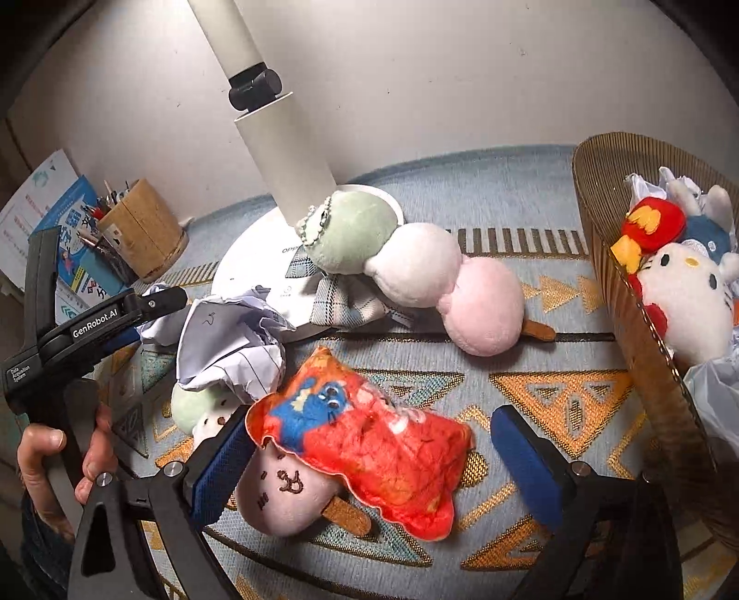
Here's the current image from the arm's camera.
### Along the viewing direction, how far away is point (x=499, y=429), in centimetres? Use a full sentence.
The distance between the lens and point (x=499, y=429) is 9.9cm.

### Along the viewing direction, how far away is point (x=432, y=423), in centimetres? Use a full sentence.
The distance between the lens and point (x=432, y=423) is 10.0cm.

### Along the viewing direction, how far away is point (x=329, y=400), in centimetres? Use a full sentence.
The distance between the lens and point (x=329, y=400) is 10.1cm.

### Along the viewing direction, how far away is point (x=178, y=233), in centimetres? Use a full sentence.
The distance between the lens and point (x=178, y=233) is 29.8cm.

### Along the viewing direction, how far away is point (x=566, y=453), in centimetres? Use a full sentence.
The distance between the lens and point (x=566, y=453) is 9.2cm.

### Along the viewing direction, how far away is point (x=249, y=120), in centimetres? Use a full sentence.
The distance between the lens and point (x=249, y=120) is 13.4cm.

